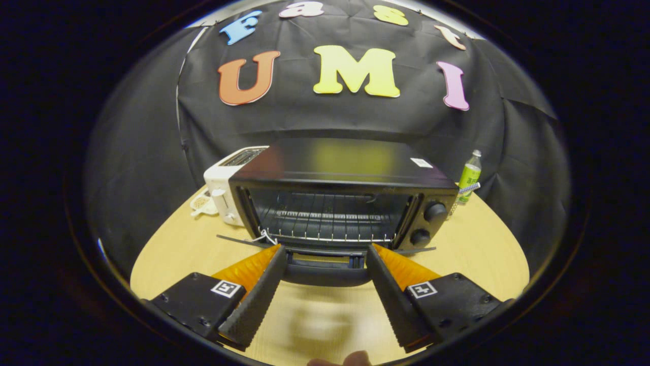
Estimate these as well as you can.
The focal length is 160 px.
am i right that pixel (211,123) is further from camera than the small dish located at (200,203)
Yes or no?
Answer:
yes
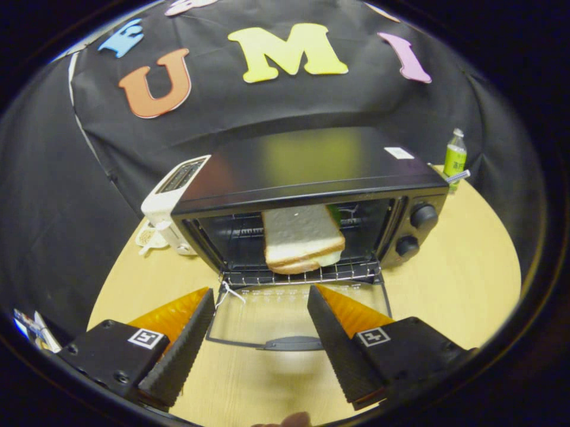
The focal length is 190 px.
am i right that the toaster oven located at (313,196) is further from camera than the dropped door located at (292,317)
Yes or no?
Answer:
no
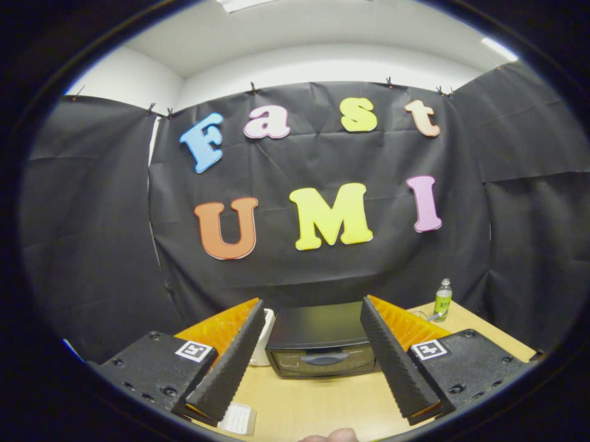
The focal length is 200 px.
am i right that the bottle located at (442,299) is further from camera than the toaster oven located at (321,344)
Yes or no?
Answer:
yes
